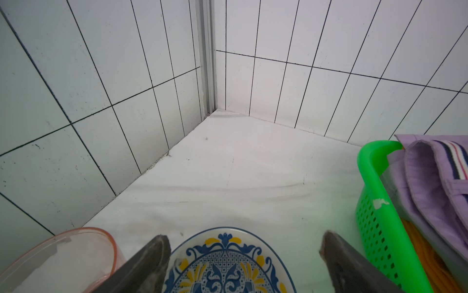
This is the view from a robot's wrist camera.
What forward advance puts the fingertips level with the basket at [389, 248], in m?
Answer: About 0.021 m
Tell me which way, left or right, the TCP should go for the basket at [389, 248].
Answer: Right
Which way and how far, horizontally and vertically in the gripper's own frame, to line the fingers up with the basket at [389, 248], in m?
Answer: 0.125 m to the right; 0.043 m down
